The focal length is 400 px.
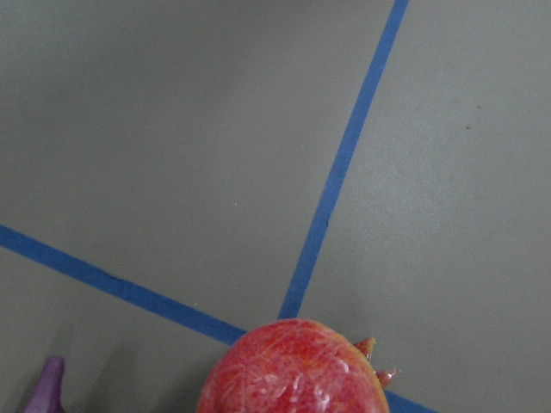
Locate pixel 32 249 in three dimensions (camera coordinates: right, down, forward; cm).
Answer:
(-12.9, 2.3, 21.0)

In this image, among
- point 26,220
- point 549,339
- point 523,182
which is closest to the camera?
point 26,220

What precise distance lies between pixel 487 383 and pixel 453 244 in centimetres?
8.0

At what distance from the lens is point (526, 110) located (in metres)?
0.288

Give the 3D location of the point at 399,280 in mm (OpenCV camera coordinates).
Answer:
(73, 44, 235)

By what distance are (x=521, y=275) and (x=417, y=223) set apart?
0.238ft

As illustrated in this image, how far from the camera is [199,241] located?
22.5 cm

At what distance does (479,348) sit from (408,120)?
0.492 ft

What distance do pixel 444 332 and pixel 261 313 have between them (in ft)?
0.351

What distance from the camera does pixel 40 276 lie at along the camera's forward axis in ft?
0.679

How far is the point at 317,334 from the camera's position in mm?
159

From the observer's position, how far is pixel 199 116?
249 millimetres

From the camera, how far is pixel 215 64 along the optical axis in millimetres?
262

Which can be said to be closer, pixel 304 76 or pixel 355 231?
pixel 355 231

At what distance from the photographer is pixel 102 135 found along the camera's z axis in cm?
23.6

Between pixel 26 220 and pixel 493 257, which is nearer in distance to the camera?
pixel 26 220

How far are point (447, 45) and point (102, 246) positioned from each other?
0.275 m

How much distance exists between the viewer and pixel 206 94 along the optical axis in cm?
25.4

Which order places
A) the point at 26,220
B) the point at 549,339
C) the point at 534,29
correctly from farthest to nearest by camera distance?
the point at 534,29
the point at 549,339
the point at 26,220

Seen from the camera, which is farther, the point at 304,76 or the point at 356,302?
the point at 304,76

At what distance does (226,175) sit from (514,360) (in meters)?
0.201

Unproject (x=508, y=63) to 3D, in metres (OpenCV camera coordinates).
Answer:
(0.176, -0.107, 0.299)

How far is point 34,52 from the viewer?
24.6 centimetres
